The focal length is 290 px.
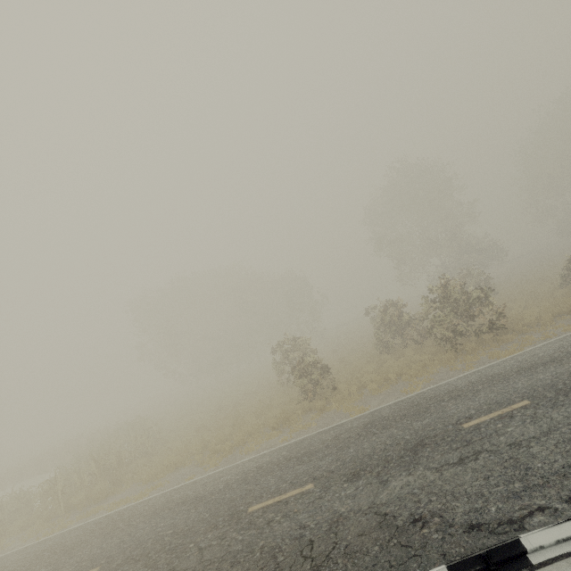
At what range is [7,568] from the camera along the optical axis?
30.6ft

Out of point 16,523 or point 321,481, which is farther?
point 16,523

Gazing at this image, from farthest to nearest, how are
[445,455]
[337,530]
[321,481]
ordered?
[321,481] → [445,455] → [337,530]

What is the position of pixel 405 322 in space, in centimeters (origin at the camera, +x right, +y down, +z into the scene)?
(738, 228, 1755)

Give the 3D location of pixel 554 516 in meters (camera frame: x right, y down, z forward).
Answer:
(4.01, 3.44, 4.25)

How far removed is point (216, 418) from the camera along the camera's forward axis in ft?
63.6

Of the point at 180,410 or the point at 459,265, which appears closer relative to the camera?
the point at 180,410

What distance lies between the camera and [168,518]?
27.7 ft

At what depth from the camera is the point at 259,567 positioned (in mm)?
5367

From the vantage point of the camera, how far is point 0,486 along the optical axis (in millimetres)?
25844

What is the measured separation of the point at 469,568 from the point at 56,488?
17309 millimetres

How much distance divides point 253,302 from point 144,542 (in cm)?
3457

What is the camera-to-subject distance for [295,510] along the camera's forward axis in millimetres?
6535

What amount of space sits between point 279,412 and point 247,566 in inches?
323

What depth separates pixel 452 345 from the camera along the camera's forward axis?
14016 mm

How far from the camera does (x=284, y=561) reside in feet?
17.4

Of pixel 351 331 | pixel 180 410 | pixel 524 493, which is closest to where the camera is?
pixel 524 493

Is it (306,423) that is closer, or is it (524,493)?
(524,493)

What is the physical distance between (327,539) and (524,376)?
24.3 ft

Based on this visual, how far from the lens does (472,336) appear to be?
48.0 feet
